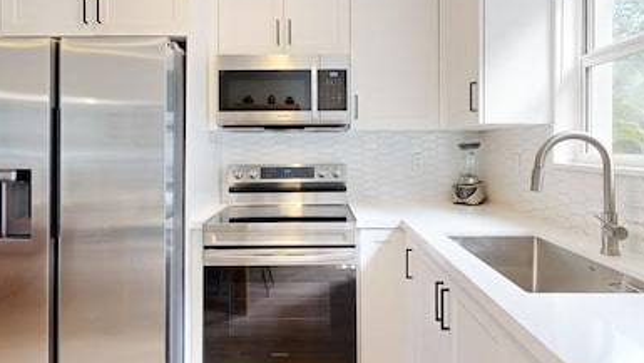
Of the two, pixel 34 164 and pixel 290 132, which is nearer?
pixel 34 164

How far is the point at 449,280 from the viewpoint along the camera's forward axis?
1582 mm

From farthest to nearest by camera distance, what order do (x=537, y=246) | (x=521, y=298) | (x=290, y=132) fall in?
(x=290, y=132)
(x=537, y=246)
(x=521, y=298)

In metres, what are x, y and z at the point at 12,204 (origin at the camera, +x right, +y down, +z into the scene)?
(-1.37, 0.10, 2.06)

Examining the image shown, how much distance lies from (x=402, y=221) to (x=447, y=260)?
0.74 metres

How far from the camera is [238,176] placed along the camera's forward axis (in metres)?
2.81

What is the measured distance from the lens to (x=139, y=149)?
198cm

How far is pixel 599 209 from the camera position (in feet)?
5.83

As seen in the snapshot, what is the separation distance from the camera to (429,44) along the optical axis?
2577 millimetres

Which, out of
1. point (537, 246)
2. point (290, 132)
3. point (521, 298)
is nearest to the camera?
point (521, 298)

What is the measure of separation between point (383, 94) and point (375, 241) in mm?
831

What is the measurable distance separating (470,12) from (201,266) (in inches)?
67.2

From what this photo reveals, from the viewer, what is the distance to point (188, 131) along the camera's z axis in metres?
2.18

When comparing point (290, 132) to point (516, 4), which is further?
point (290, 132)

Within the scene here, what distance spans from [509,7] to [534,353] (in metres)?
1.60

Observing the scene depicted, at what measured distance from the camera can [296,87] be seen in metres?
2.45

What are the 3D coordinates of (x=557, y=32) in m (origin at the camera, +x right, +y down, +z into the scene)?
(1.00, -0.64, 2.01)

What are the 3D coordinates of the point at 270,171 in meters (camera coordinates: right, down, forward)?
(-0.31, -0.07, 2.82)

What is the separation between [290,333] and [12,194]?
4.54 feet

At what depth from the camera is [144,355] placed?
6.75 feet

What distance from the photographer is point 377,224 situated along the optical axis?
228 centimetres

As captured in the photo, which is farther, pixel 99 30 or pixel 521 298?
pixel 99 30

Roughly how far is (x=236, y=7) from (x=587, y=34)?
169cm
